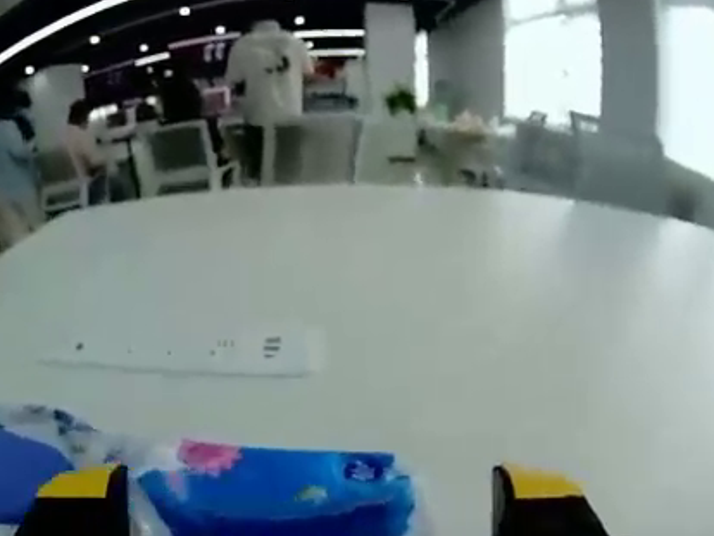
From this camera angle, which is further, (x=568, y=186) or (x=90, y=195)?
(x=90, y=195)

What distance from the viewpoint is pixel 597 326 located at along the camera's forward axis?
0.324 m

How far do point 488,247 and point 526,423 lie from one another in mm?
315

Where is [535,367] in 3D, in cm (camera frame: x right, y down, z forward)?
(15.0, 7.7, 26.9)

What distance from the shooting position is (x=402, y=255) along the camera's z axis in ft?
1.510

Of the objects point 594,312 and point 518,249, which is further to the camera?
point 518,249

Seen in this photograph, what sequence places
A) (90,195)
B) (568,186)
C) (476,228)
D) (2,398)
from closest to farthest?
1. (2,398)
2. (476,228)
3. (568,186)
4. (90,195)

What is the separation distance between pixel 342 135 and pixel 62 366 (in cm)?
132.7

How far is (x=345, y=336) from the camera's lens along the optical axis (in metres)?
0.305

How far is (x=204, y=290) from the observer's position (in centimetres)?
37.5

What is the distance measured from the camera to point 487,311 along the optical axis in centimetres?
34.6

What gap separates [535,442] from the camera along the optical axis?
203 millimetres

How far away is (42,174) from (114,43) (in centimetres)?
330.1

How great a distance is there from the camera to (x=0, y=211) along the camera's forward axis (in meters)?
1.789

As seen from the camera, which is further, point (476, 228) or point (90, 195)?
point (90, 195)

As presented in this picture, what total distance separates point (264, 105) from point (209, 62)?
3.010 feet

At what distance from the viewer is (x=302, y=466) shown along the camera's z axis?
17.9cm

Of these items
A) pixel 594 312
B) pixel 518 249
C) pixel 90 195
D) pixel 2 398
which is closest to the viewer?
pixel 2 398

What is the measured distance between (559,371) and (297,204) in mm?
534

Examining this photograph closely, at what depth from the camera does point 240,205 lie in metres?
0.669

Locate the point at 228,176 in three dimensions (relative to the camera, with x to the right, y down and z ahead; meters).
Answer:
(-0.793, -0.597, 2.171)

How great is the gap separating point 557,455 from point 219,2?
5606 millimetres

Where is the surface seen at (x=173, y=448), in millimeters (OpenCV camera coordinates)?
(-111, 110, 183)
